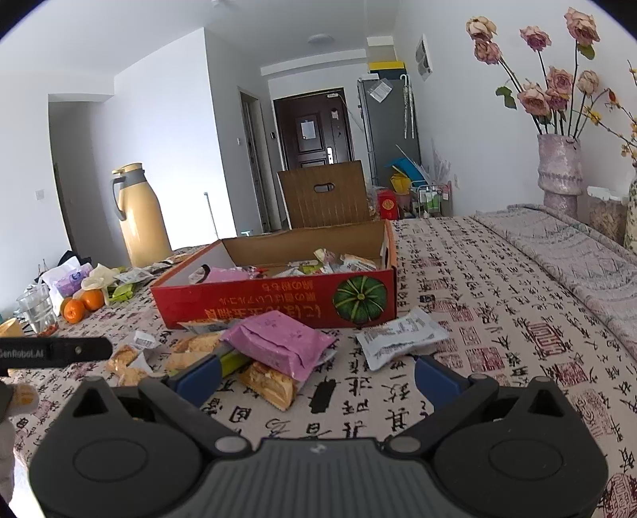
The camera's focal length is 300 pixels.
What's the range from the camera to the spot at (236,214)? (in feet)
Around 9.7 feet
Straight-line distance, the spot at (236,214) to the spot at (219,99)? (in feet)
Around 4.2 feet
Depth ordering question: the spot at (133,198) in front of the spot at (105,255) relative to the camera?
Yes
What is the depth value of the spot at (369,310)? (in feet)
Around 1.0 feet
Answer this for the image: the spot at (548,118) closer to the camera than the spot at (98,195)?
Yes
